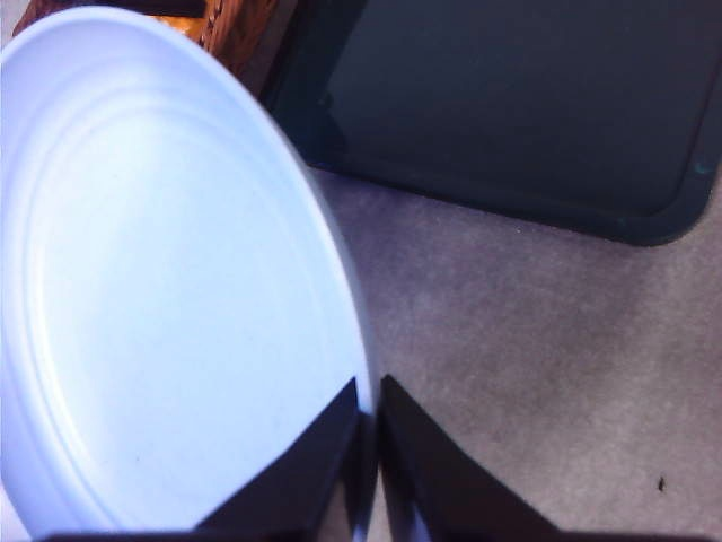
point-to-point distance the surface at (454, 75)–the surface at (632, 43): 91 millimetres.
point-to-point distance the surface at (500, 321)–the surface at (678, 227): 89 millimetres.
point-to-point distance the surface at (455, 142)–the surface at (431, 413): 147 millimetres.
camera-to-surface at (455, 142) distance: 283 millimetres.
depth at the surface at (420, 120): 295 millimetres.
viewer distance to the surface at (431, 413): 257 millimetres.
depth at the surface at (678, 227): 228 millimetres.
